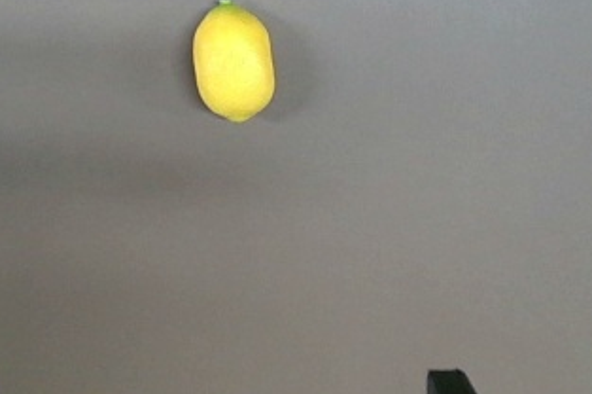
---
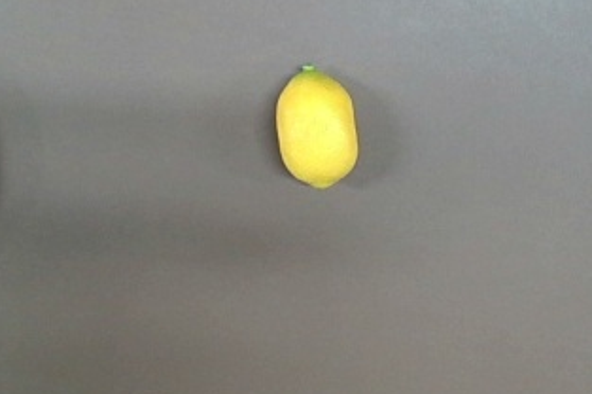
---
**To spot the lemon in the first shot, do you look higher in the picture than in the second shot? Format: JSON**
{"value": "yes"}

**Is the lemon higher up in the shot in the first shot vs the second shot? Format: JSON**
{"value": "yes"}

